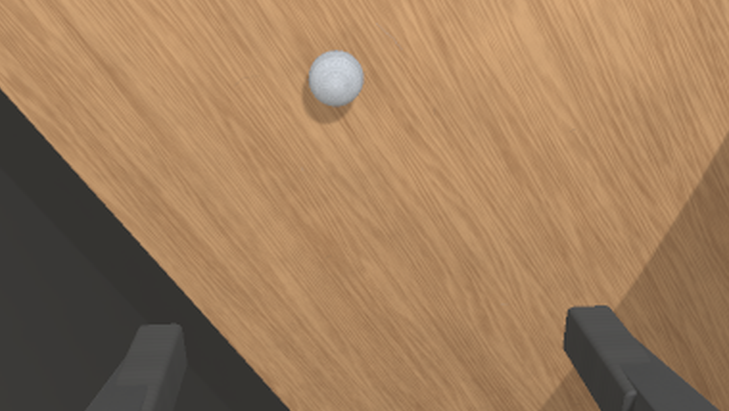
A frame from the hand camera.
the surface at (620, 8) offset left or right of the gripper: 0.204 m right
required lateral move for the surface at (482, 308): right
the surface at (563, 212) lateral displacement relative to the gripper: 0.189 m right
